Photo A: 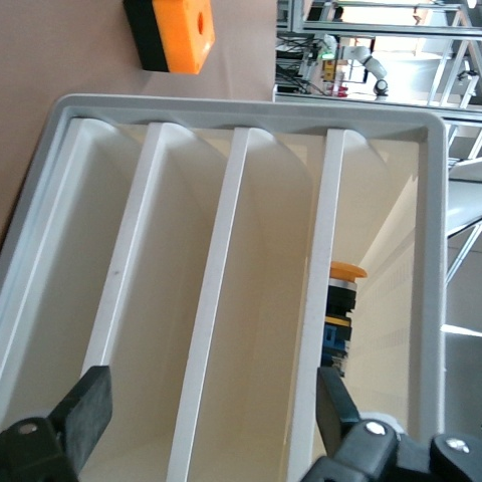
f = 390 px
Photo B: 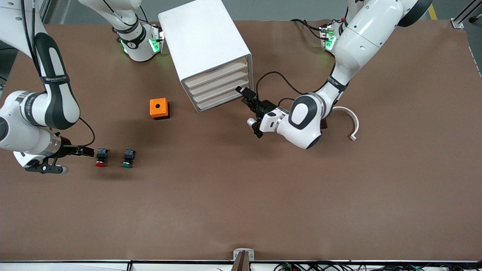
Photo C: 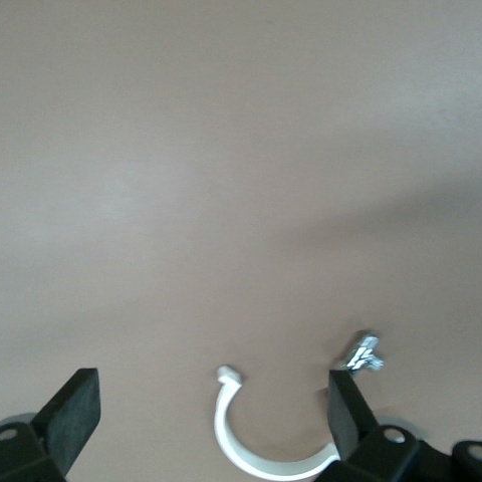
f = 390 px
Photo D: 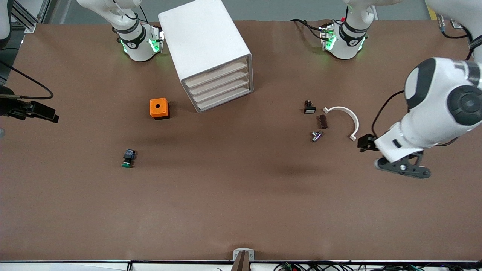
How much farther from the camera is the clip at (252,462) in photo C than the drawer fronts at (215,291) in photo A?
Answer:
25.2cm
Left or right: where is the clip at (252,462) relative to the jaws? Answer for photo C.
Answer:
Right
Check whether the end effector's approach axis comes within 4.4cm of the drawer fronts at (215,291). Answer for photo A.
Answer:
Yes
